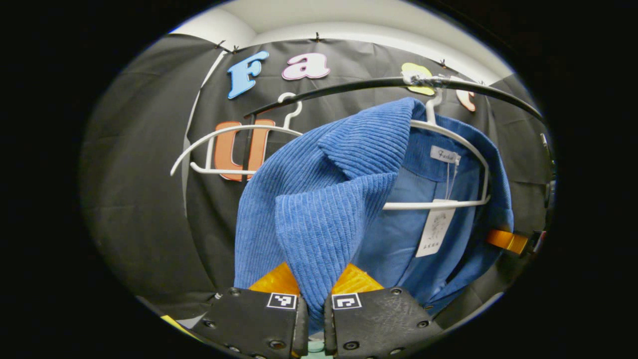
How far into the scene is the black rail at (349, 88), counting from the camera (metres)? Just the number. 0.189
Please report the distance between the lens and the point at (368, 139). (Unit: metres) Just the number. 0.103
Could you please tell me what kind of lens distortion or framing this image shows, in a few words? Fisheye view with black edges
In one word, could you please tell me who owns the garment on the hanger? Unknown
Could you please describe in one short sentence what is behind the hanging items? Behind them is a dark, fabric-like backdrop with colorful letters on it.
